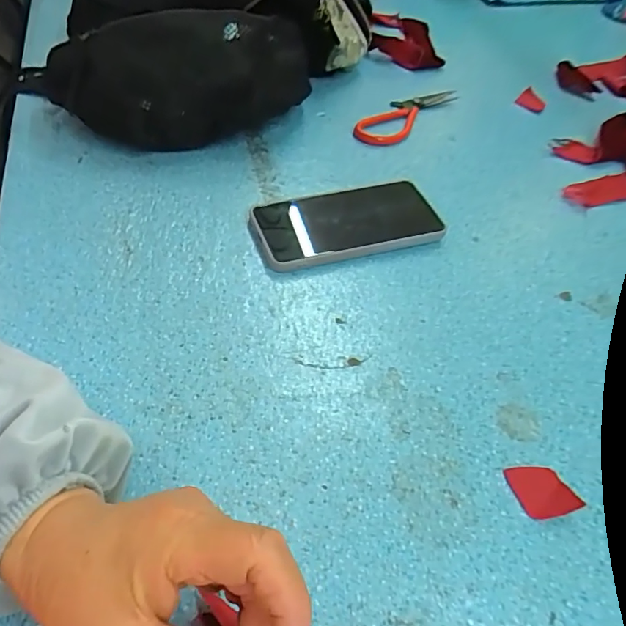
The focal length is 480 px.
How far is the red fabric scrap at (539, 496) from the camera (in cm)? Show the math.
Edge pixels: (503, 471), (584, 506)
True size across the line of sight ≈ 5.6 cm
Size in pixels = √((584 - 503)² + (506 - 471)²) = 88 px
Distance from the camera = focal length × true size / size in pixels = 480 × 5.6 / 88 = 30.5 cm
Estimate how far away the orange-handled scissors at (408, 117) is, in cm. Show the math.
Edge pixels: (361, 142), (453, 91)
True size across the line of sight ≈ 12.1 cm
Size in pixels = √((453 - 361)² + (142 - 91)²) = 105 px
Distance from the camera = focal length × true size / size in pixels = 480 × 12.1 / 105 = 55.3 cm
